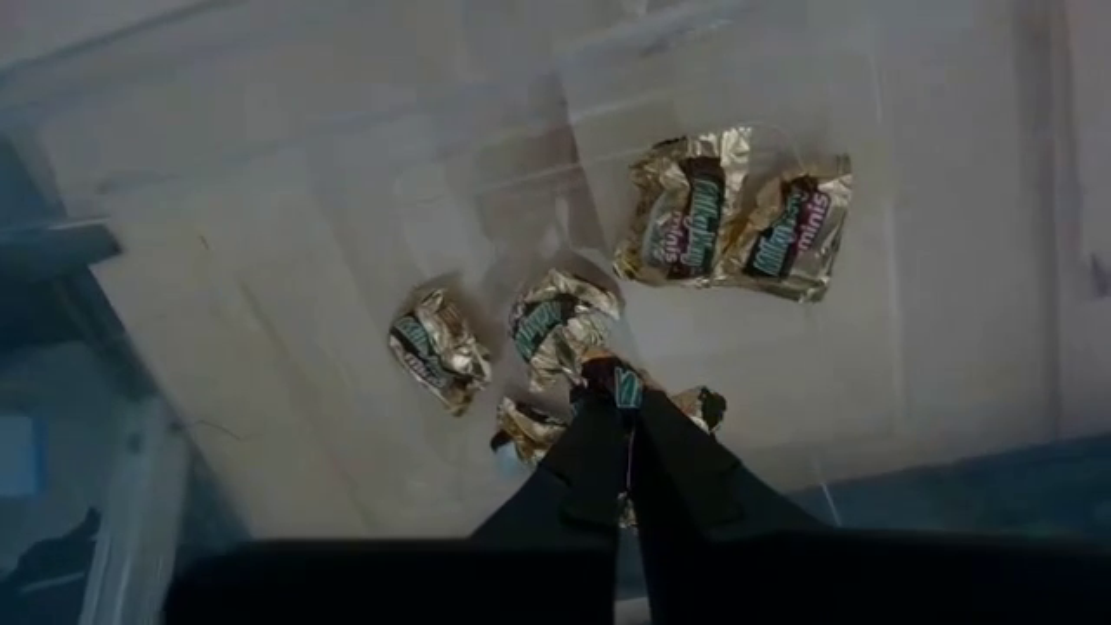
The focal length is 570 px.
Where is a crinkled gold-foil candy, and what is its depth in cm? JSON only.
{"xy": [441, 355], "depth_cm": 19.4}
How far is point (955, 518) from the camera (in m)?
0.21
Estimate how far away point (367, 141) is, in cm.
19.0
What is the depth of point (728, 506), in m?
0.06
